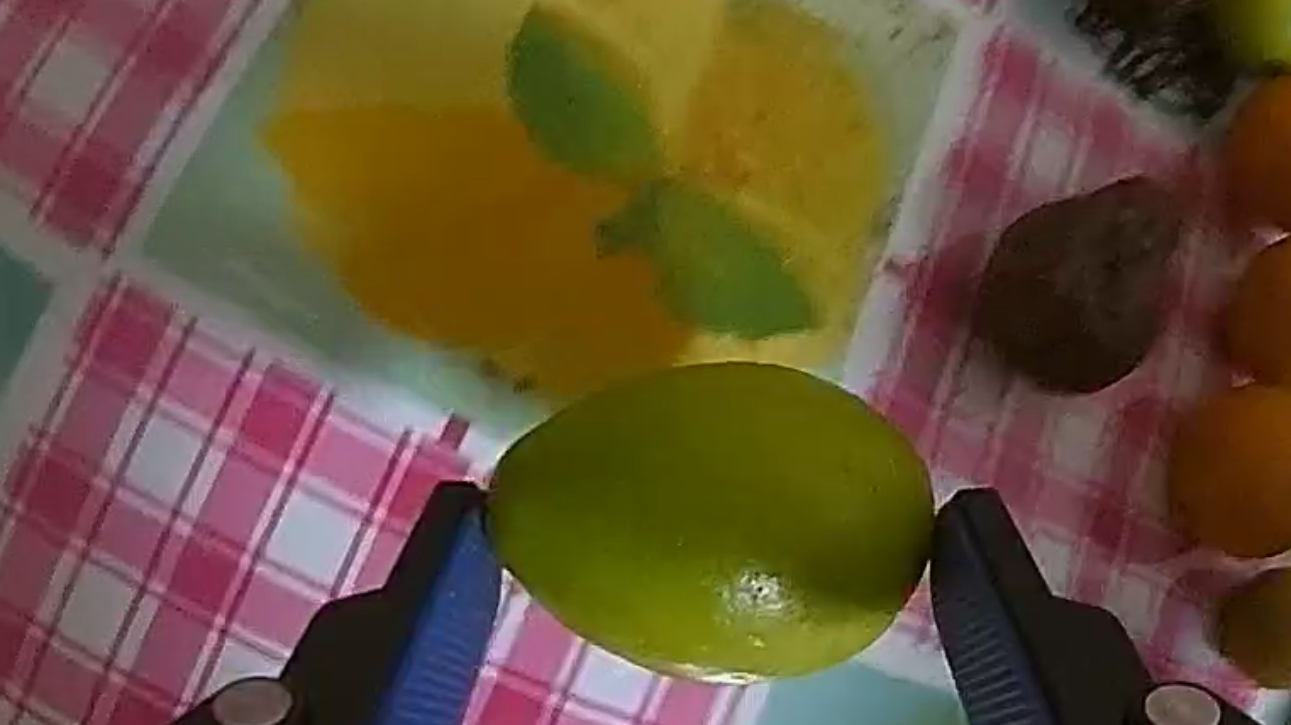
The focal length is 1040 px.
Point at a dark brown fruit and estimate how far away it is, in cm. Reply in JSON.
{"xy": [1076, 273], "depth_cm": 16.6}
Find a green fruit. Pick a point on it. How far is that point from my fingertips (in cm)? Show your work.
Where the fingertips would meet: at (700, 501), depth ≈ 13.1 cm
Green fruit: at (709, 519), depth ≈ 10.2 cm
Ahead = object depth - fingertip depth = 10.2 - 13.1 = -2.9 cm
Right of the fingertips ≈ 0.1 cm
Down from the fingertips ≈ -0.6 cm
Straight-line distance = √(ahead² + right² + down²) = √((-2.9)² + 0.1² + (-0.6)²) = 3.0 cm
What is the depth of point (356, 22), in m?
0.162
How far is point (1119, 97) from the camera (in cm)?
21.4
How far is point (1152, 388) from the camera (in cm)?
20.0
